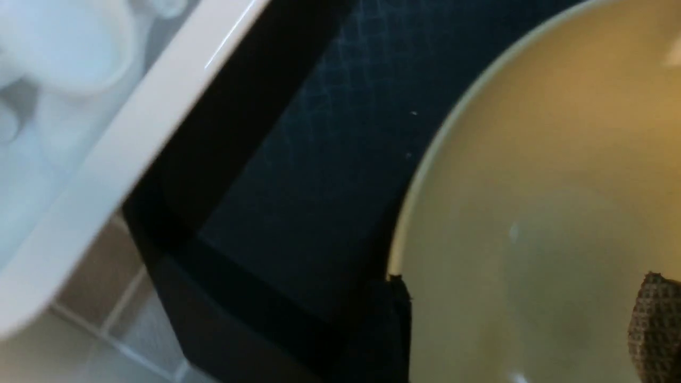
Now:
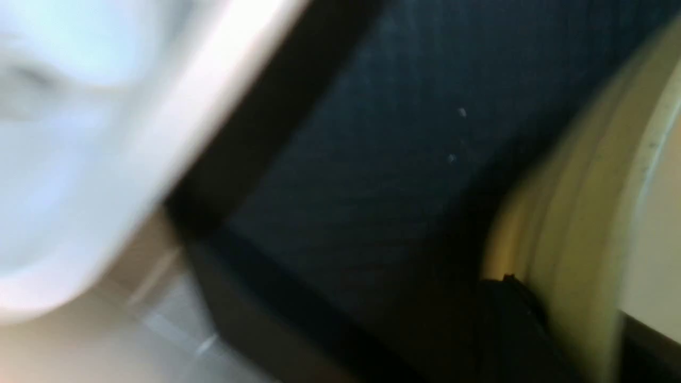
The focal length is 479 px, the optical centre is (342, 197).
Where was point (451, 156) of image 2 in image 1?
[408, 154]
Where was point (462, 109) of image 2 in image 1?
[413, 112]
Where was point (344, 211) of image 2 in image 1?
[312, 217]
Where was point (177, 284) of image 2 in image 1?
[145, 308]
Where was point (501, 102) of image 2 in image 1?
[449, 103]
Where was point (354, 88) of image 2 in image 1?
[313, 98]
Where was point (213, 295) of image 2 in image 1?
[186, 310]
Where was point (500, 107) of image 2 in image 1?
[449, 107]
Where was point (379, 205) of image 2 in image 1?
[346, 208]
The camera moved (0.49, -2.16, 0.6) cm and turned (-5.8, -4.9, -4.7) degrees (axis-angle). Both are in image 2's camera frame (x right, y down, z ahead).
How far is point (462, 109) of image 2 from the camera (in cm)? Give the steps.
In image 1: (413, 112)
Lens distortion: small
Corrected for the turn = (413, 112) rotated by (5.8, 4.9, 4.7) degrees = (467, 67)
Disparity in y = 67 - 109 = -42 px
Pixels from centre = 67 - 197 = -130 px
Depth = (focal length * move down - pixels from centre * move ahead) / disparity = (479 * (-2.16) - (-130) * 0.6) / (-42) = (-1034.64 - (-78)) / (-42) = -956.64 / (-42) = 22.8 cm
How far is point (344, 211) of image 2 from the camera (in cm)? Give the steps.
In image 1: (312, 217)
Lens distortion: small
Corrected for the turn = (312, 217) rotated by (5.8, 4.9, 4.7) degrees = (353, 168)
Disparity in y = 168 - 211 = -43 px
Pixels from centre = 168 - 197 = -29 px
Depth = (focal length * move down - pixels from centre * move ahead) / disparity = (479 * (-2.16) - (-29) * 0.6) / (-43) = (-1034.64 - (-17.4)) / (-43) = -1017.24 / (-43) = 23.7 cm
